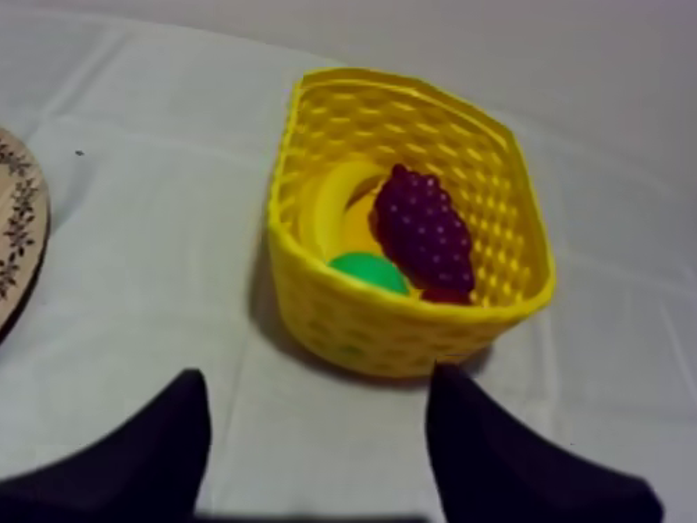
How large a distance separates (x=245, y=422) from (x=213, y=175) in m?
0.21

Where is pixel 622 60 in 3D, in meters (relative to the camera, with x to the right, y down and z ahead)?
(0.335, -0.246, 0.568)

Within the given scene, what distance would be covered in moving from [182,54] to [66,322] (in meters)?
0.33

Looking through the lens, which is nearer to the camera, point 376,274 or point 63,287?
point 63,287

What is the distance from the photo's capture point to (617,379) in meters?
0.42

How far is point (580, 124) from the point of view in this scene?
0.64 metres

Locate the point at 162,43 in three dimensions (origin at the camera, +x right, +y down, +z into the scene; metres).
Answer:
(-0.202, -0.237, 0.530)

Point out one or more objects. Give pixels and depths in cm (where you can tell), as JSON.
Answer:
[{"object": "green pear", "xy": [369, 271]}, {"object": "banana", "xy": [338, 195], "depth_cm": 42.1}, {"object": "basket", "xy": [387, 334], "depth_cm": 29.4}]

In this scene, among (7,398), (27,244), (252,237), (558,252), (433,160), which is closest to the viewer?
(7,398)

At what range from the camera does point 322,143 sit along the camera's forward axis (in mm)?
415

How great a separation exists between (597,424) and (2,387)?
423 mm

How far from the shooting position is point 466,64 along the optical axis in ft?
1.95

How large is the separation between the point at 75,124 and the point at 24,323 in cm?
20.3

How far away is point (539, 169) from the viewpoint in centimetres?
57.7

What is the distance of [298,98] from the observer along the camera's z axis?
0.35 meters

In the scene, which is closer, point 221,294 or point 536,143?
point 221,294

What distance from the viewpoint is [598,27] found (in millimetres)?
541

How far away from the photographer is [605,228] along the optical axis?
1.795 ft
